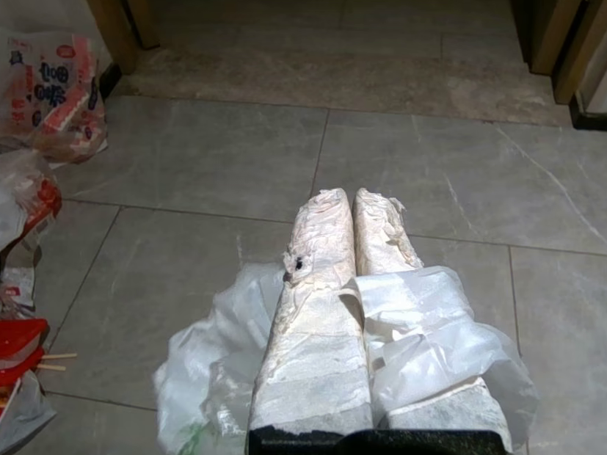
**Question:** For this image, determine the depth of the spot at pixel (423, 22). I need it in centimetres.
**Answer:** I'd estimate 139.9 cm.

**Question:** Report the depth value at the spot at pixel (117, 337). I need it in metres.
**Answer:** Around 0.840 m.

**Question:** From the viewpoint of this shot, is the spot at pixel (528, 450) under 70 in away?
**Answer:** Yes.

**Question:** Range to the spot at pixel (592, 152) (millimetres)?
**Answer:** Looks like 1048 mm.

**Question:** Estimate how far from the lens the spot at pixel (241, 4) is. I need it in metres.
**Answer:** The camera is 1.515 m from the spot at pixel (241, 4).

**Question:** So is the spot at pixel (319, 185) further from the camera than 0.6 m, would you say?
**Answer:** Yes.

